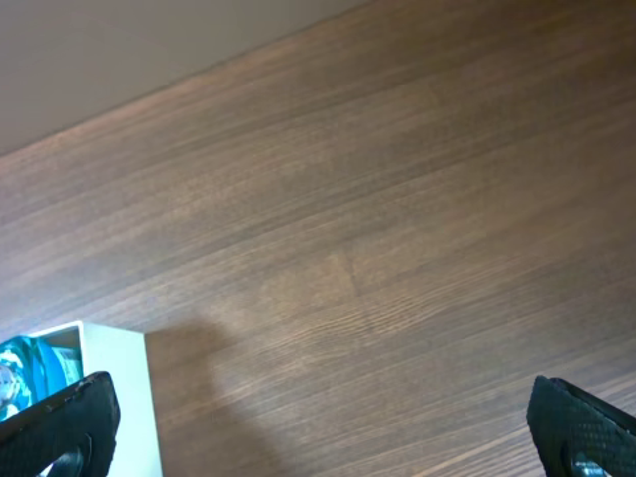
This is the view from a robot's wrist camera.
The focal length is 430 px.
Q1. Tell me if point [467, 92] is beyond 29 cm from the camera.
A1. yes

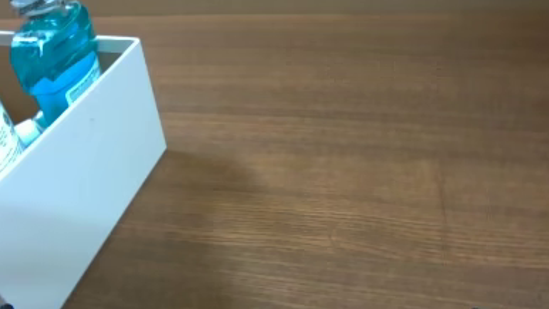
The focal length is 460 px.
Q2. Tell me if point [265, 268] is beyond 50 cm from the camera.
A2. no

